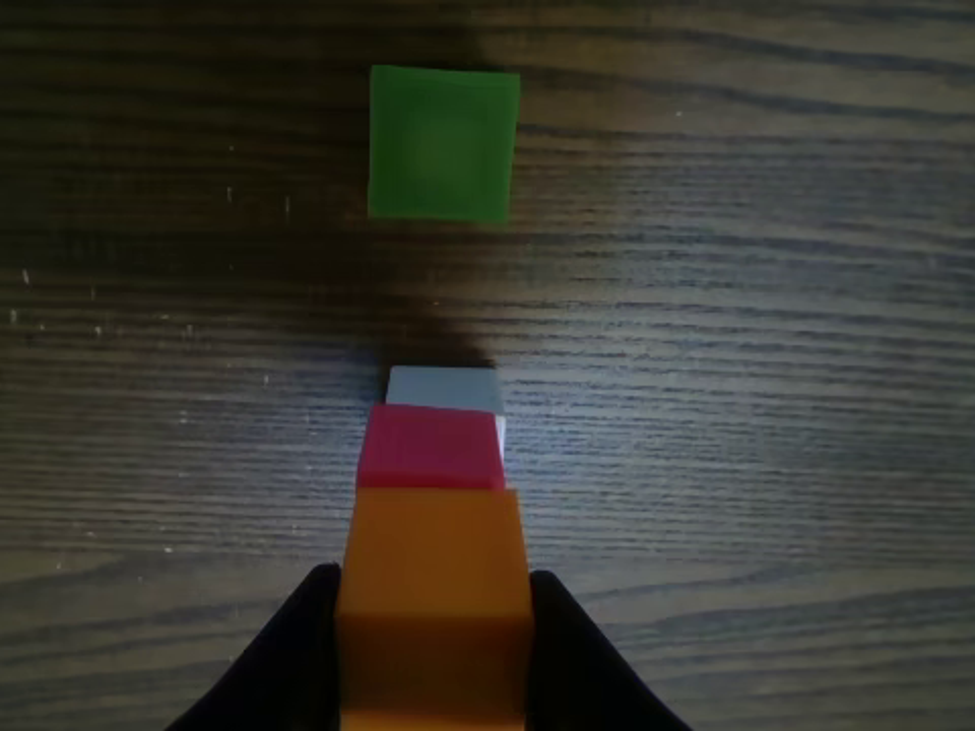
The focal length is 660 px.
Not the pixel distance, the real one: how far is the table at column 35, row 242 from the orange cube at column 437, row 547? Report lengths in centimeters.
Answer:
approx. 12.1 cm
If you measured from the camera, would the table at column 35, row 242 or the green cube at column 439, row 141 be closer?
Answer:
the green cube
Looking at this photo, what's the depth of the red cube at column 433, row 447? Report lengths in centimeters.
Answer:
approx. 12.1 cm
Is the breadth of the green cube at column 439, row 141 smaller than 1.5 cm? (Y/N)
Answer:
N
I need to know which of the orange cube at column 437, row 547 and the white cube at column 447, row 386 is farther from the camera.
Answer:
the white cube
